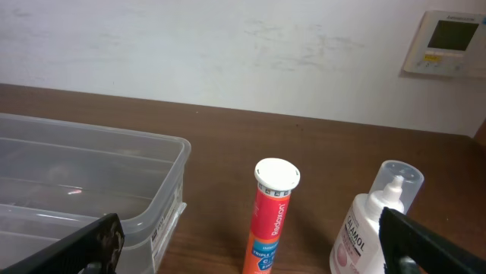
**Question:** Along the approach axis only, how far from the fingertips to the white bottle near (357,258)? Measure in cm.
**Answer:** Still 8.2 centimetres.

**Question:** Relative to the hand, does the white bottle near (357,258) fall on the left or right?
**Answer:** Should be right.

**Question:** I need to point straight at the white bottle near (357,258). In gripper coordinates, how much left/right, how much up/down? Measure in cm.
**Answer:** Move 10.3 centimetres right and 11.9 centimetres down.

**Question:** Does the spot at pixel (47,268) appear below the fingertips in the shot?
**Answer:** Yes.

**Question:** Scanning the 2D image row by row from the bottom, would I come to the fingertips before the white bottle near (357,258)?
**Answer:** No.

